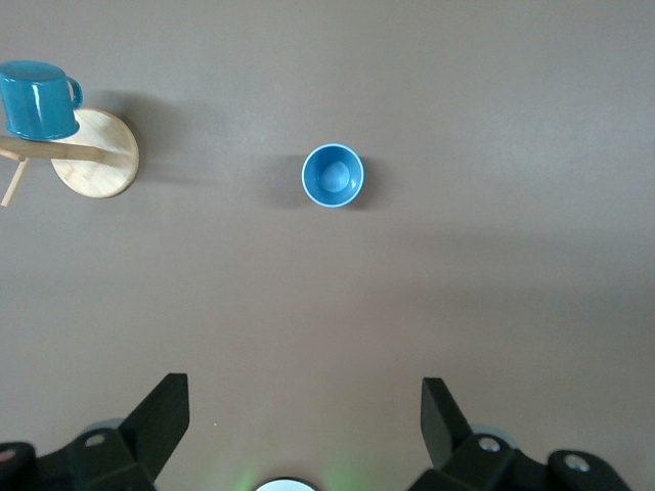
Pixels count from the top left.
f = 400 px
Measured from the camera, the surface at x=322, y=355 is 66 cm away.
From the viewpoint of this photo, the surface at x=241, y=293 is 64 cm away.
Between the surface at x=46, y=333 and the surface at x=35, y=34, the lens is nearest to the surface at x=35, y=34.
Looking through the camera, the surface at x=383, y=129 is about 59 cm away.
From the viewpoint of this photo, the surface at x=34, y=385 is 67 cm away.
distance from the surface at x=270, y=88 to the surface at x=46, y=333 is roughly 54 cm
